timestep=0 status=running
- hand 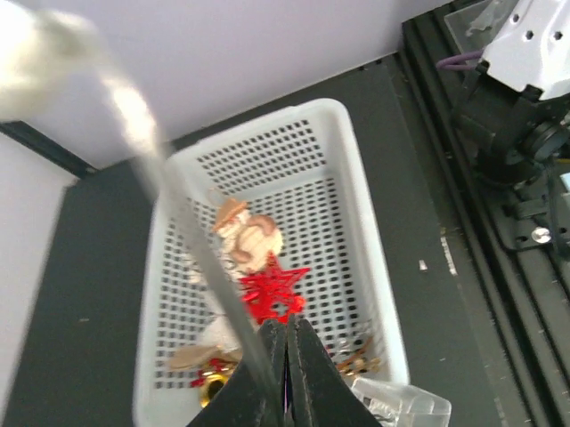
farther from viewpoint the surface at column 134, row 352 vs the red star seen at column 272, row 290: The surface at column 134, row 352
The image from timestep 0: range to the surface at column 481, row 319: 0.36 metres
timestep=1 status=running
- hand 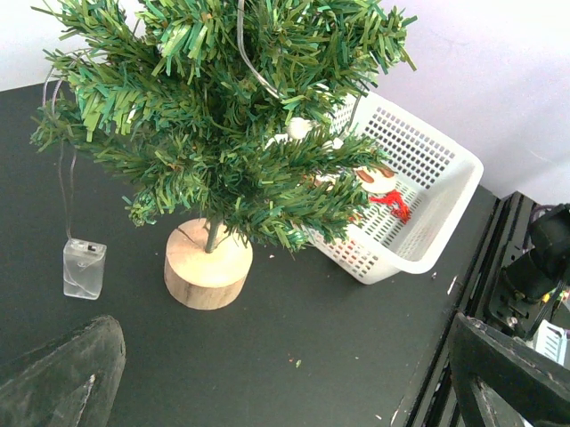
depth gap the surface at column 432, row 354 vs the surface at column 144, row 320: 0.07 metres
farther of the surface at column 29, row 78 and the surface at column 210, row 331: The surface at column 29, row 78
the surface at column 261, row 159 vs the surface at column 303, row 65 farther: The surface at column 261, row 159
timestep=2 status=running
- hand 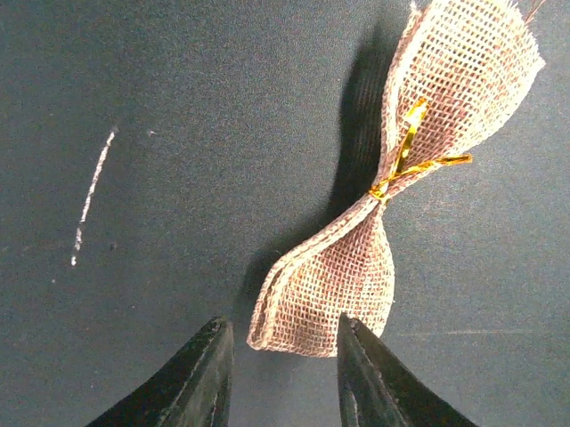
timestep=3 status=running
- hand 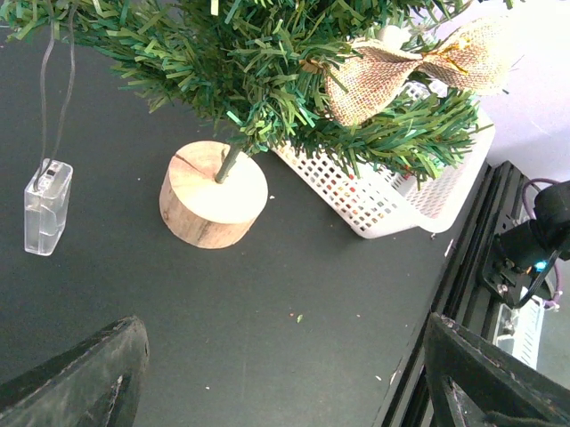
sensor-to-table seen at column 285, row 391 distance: 0.30 metres
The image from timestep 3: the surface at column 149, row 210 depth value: 0.33 metres
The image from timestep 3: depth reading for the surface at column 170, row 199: 0.31 metres
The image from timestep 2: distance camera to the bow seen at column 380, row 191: 0.09 metres
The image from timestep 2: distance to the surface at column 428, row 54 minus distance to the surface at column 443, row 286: -0.03 metres
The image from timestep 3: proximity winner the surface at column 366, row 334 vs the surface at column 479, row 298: The surface at column 366, row 334
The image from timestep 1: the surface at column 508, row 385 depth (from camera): 0.07 metres
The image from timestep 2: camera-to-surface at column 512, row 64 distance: 0.09 metres
